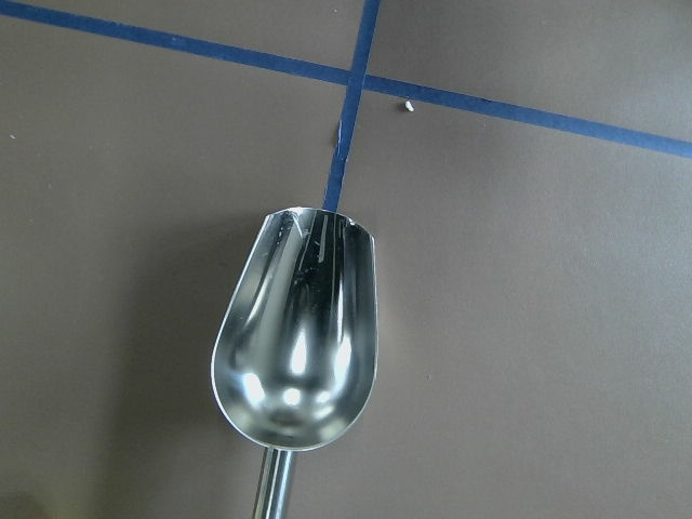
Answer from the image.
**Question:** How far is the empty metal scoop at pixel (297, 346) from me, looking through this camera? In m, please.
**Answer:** 0.307 m

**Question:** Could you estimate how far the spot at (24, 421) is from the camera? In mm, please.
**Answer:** 333 mm

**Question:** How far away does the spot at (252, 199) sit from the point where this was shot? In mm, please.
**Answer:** 332 mm

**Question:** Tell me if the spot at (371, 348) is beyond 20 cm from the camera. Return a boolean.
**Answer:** true

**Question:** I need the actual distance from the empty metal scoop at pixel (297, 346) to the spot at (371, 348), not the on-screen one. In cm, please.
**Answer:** 4.7 cm

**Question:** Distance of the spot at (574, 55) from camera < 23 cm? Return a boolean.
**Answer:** false

